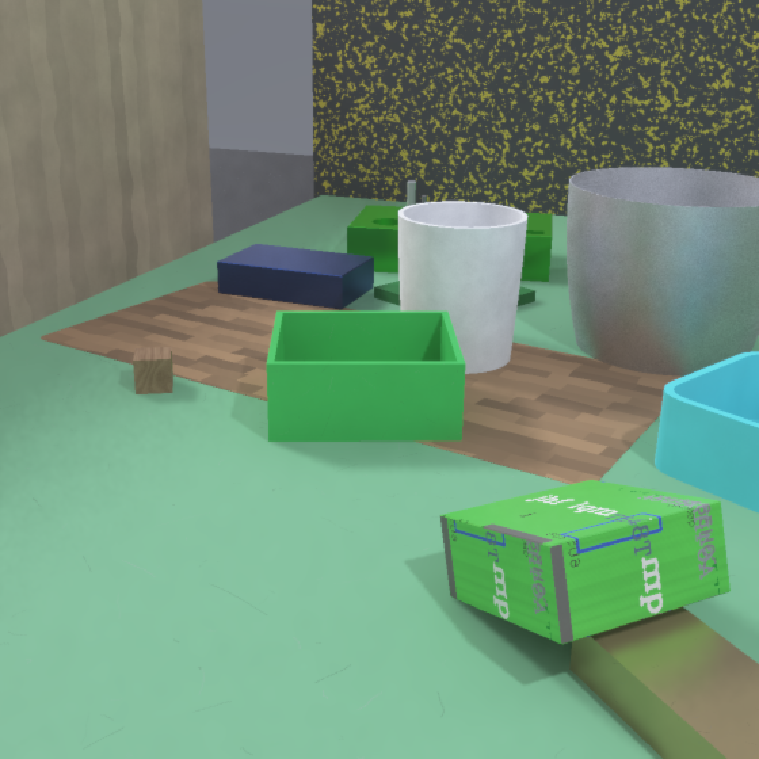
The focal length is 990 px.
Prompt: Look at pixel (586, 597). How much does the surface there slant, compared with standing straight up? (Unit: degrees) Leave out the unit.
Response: 19

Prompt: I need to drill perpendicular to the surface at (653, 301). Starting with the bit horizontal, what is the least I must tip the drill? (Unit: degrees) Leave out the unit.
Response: 7

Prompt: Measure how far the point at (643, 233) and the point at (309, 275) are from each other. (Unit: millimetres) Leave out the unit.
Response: 296

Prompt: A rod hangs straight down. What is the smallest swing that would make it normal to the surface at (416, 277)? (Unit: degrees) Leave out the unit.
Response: 87

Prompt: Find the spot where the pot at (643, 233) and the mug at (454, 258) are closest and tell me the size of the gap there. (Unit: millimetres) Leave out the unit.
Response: 37

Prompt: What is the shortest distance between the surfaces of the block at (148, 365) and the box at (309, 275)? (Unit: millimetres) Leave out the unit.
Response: 195

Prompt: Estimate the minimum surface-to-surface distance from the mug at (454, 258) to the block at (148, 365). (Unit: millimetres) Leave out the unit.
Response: 167

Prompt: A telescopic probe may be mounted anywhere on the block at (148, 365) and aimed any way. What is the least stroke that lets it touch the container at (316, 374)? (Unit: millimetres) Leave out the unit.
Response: 70

